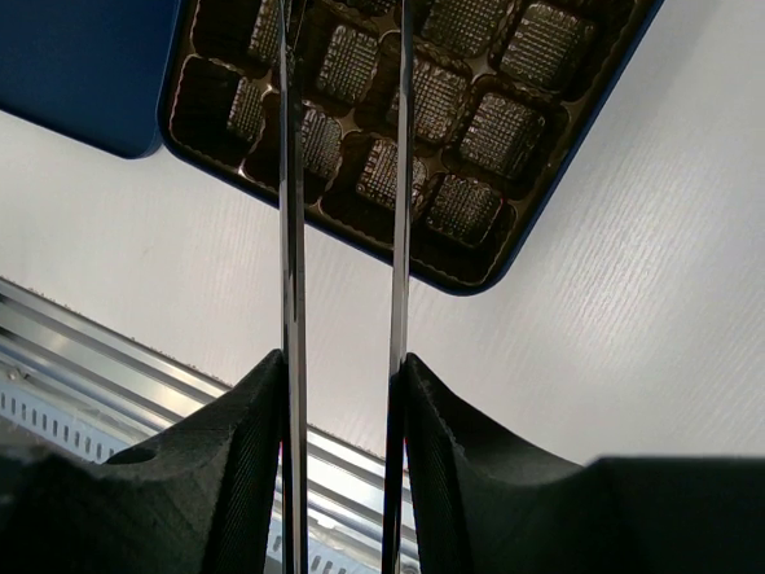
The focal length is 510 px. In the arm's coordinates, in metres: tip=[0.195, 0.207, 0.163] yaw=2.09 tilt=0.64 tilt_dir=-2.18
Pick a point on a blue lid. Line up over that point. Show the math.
Blue lid: pixel (73, 61)
Going straight down, the gripper lands at: (409, 281)
Offset right in the image ≈ -0.223 m
Offset up in the image ≈ 0.109 m
Image right, in the arm's axes = (cos(yaw), sin(yaw)) = (cos(2.09), sin(2.09)) = (-0.496, 0.868)
Image up, in the arm's axes = (-sin(yaw), cos(yaw)) = (-0.868, -0.496)
Move = offset right * image right + offset up * image up = -0.223 * (-0.496, 0.868) + 0.109 * (-0.868, -0.496) = (0.016, -0.248) m
New position = tip + move = (0.195, 0.207) + (0.016, -0.248) = (0.211, -0.041) m
Distance to move = sqrt(0.016^2 + (-0.248)^2) = 0.249 m
Lined up before the move (within 0.02 m)? 0.249 >= 0.02, so no
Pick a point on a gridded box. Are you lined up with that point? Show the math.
Gridded box: pixel (550, 42)
Going straight down, the gripper lands at: (409, 281)
Offset right in the image ≈ 0.053 m
Offset up in the image ≈ 0.107 m
Image right, in the arm's axes = (cos(yaw), sin(yaw)) = (cos(2.09), sin(2.09)) = (-0.496, 0.868)
Image up, in the arm's axes = (-sin(yaw), cos(yaw)) = (-0.868, -0.496)
Move = offset right * image right + offset up * image up = 0.053 * (-0.496, 0.868) + 0.107 * (-0.868, -0.496) = (-0.119, -0.007) m
New position = tip + move = (0.195, 0.207) + (-0.119, -0.007) = (0.076, 0.200) m
Distance to move = sqrt((-0.119)^2 + (-0.007)^2) = 0.119 m
Lined up (within 0.02 m)? 0.119 >= 0.02, so no
